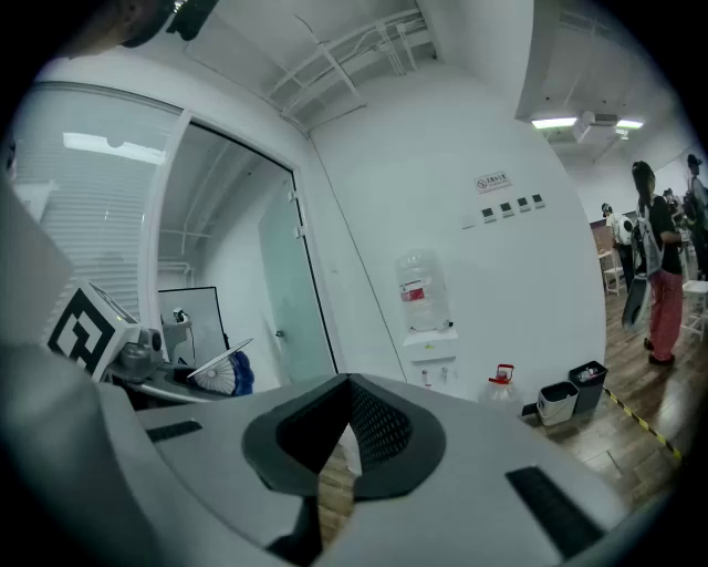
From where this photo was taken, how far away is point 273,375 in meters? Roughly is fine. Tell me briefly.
Close to 1.7 m.
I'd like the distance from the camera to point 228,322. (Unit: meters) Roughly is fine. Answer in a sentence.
The camera is 2.2 m from point 228,322.
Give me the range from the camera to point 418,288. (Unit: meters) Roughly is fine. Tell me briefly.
Maybe 0.9 m.
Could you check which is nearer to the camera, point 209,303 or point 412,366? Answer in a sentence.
Point 412,366 is nearer the lens.
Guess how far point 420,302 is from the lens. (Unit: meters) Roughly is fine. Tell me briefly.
0.9 m or so.
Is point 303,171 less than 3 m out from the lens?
Yes.
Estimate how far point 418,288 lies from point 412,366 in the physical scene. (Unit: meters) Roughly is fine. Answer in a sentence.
I get 0.4 m.
